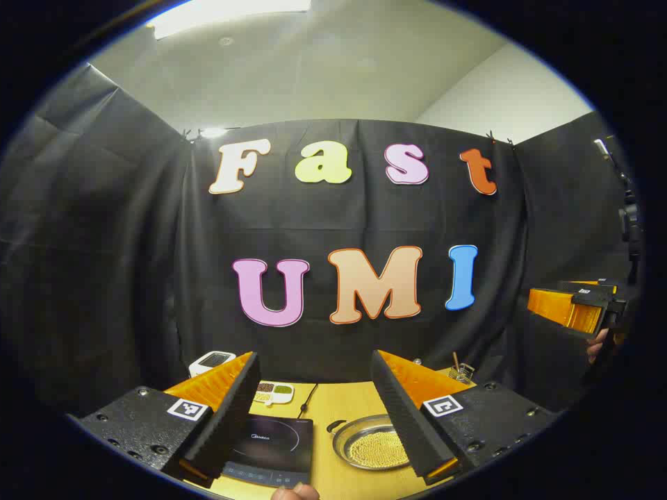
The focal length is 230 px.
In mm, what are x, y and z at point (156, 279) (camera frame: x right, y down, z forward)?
(-691, 130, 665)

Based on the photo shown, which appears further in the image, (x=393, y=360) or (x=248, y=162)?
(x=248, y=162)

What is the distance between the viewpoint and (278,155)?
0.871m

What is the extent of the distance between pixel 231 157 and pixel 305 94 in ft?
5.462

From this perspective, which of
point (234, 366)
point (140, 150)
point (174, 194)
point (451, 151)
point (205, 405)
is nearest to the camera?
point (205, 405)

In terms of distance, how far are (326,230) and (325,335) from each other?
439 mm

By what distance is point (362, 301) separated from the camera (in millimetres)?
761

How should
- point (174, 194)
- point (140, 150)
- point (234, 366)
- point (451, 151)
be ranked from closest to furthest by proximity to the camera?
point (234, 366) < point (140, 150) < point (174, 194) < point (451, 151)

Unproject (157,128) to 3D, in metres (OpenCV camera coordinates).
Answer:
(-0.742, -0.615, 0.590)

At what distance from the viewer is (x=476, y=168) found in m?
0.852

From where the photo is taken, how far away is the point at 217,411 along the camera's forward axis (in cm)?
6.2

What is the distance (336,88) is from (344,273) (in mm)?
2197

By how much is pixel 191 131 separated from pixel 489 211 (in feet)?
5.122

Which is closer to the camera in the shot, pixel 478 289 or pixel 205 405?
pixel 205 405

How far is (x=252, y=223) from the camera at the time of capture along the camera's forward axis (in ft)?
2.669

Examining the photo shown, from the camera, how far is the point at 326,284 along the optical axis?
0.774m

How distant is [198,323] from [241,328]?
0.662 ft

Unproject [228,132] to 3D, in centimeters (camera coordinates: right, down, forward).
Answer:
(-52.0, -69.4, 90.4)

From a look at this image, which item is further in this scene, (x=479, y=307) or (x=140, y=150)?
(x=479, y=307)

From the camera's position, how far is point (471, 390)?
68mm

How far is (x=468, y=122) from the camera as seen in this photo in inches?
46.10

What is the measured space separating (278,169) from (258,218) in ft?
0.837

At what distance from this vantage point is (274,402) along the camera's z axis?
563 mm
